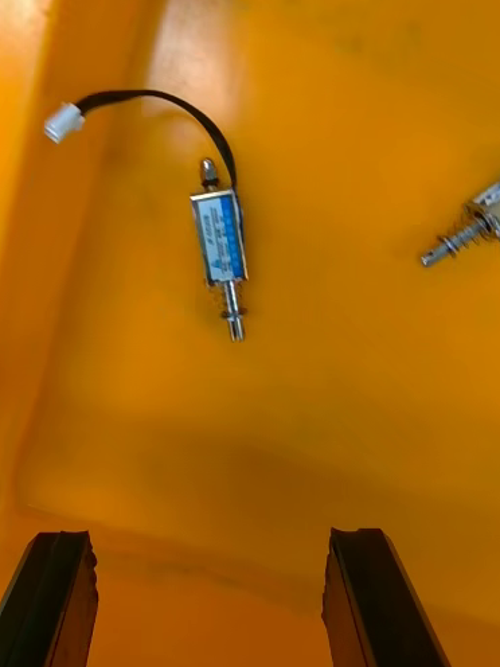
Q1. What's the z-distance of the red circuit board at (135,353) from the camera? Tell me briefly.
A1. I don't see the red circuit board anywhere in the frame.

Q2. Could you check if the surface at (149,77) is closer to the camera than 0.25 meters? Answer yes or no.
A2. yes

